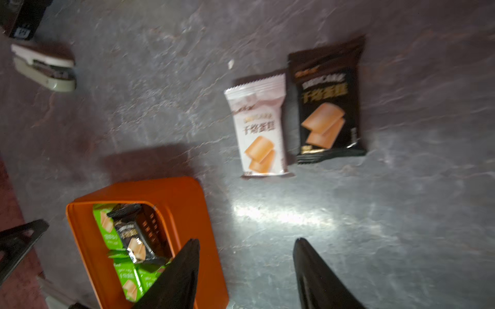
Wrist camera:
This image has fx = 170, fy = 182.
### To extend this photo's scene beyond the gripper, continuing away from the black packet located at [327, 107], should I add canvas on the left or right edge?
Left.

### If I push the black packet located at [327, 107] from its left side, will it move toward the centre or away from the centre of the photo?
Away from the centre.

